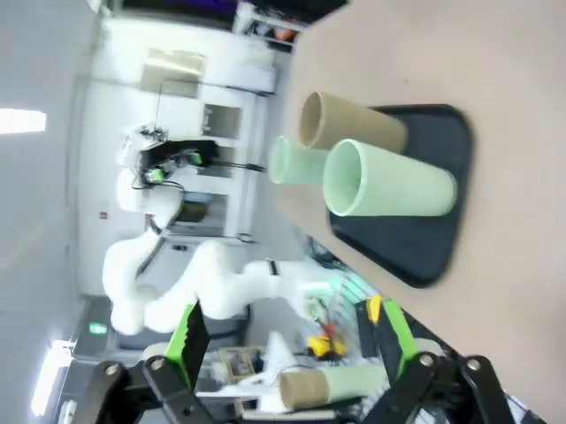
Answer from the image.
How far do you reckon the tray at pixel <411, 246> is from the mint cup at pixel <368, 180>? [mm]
Roughly 192 mm in a straight line.
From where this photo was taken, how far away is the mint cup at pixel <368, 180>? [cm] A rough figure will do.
It's roughly 32 cm from the lens.
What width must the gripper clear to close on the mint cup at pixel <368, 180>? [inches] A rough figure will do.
roughly 3 in
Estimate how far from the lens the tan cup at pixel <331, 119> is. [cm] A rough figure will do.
Somewhere near 42 cm.
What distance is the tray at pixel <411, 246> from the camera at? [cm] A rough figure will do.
I'd estimate 46 cm.
